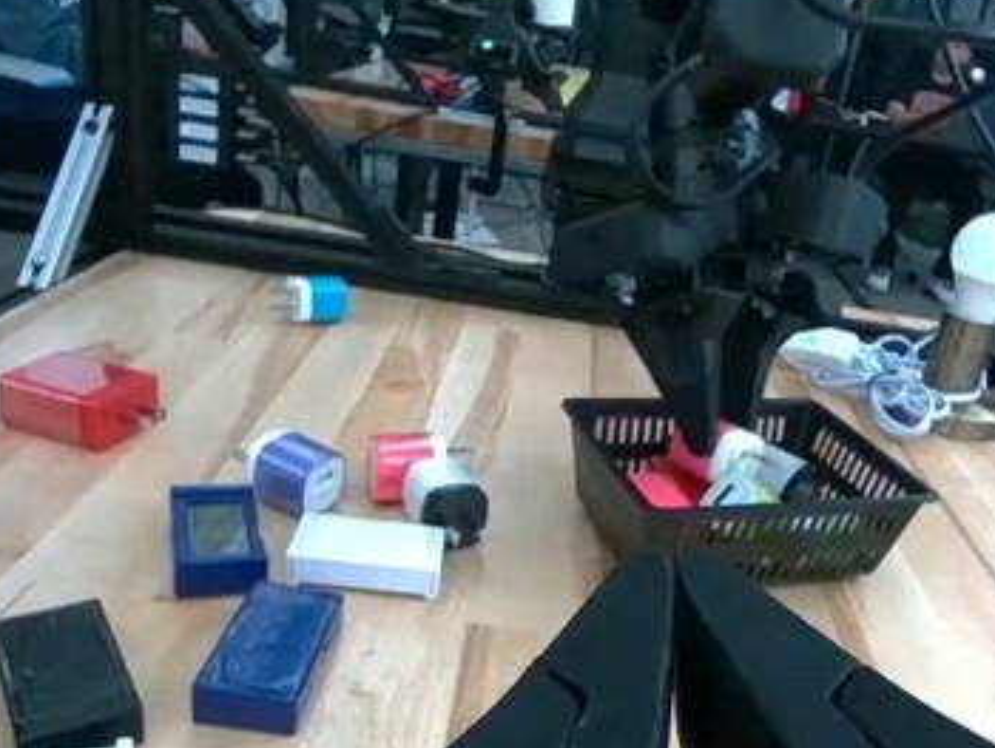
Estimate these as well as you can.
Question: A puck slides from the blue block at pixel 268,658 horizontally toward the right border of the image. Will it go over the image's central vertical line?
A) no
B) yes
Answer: B)

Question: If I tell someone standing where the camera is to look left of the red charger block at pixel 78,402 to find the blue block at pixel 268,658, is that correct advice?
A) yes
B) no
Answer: B)

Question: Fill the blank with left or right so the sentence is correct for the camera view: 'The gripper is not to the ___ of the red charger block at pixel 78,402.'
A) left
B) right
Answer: A)

